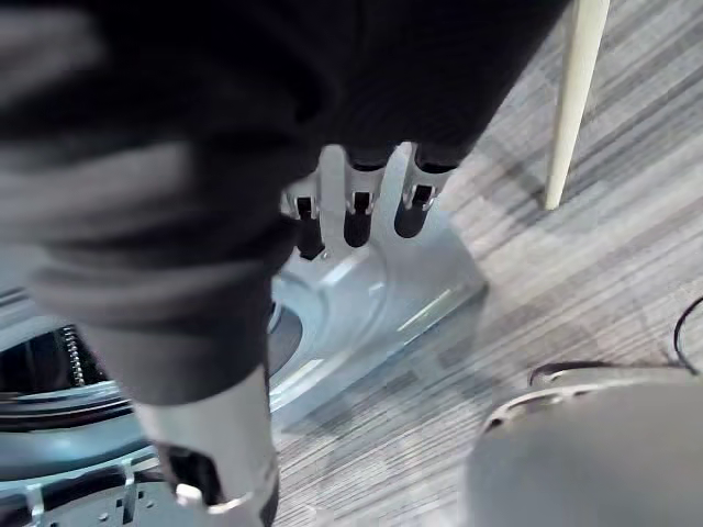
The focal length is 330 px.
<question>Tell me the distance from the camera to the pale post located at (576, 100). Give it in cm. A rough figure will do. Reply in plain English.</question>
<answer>It's 31 centimeters away.</answer>
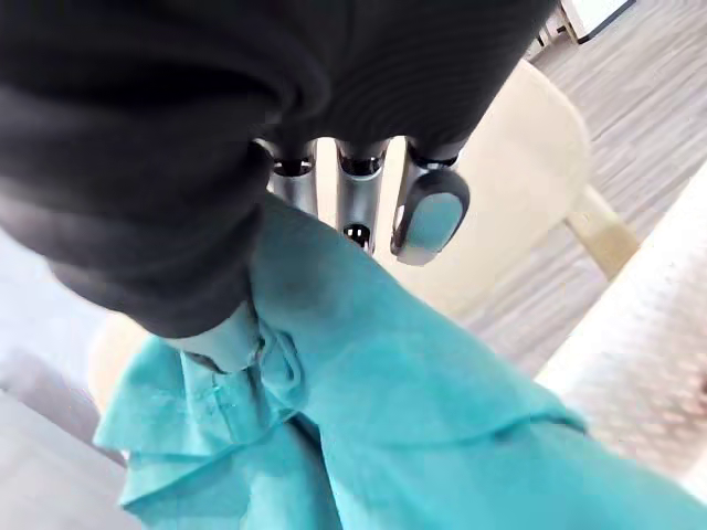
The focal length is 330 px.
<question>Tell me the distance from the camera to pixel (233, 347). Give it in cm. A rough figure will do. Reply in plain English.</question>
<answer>It's 9 centimeters away.</answer>
